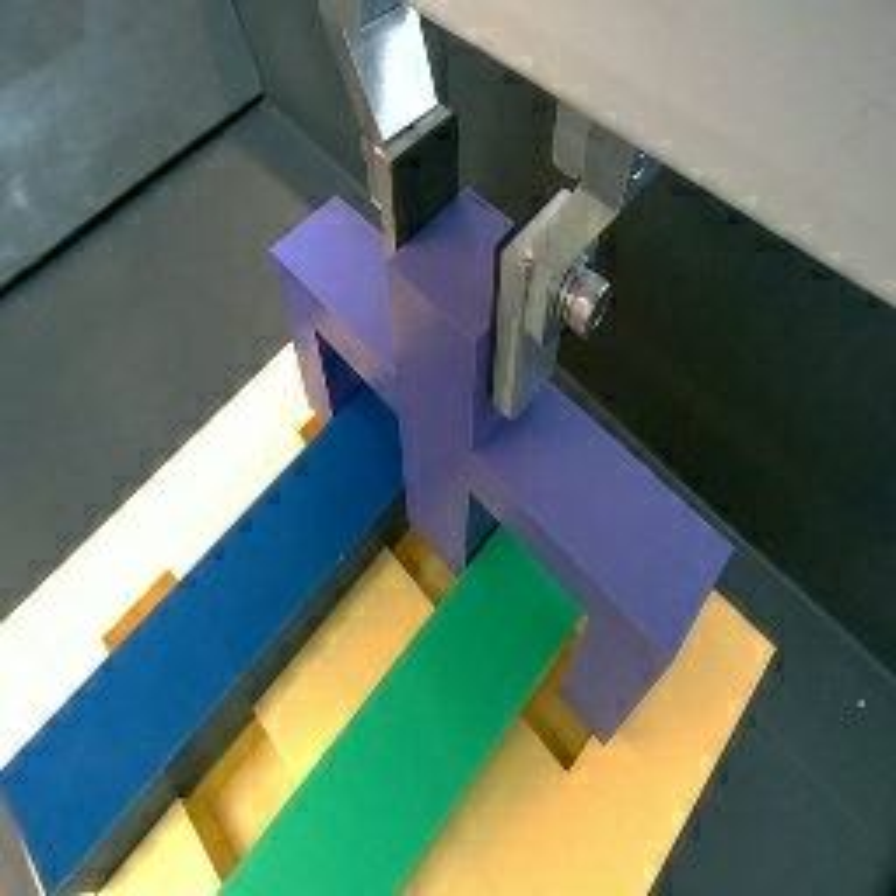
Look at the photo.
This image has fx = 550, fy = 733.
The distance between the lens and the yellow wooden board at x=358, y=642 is eight inches.
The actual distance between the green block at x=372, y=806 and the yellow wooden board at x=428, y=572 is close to four inches.
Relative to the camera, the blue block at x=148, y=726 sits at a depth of seven inches.
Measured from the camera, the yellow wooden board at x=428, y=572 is ten inches away.
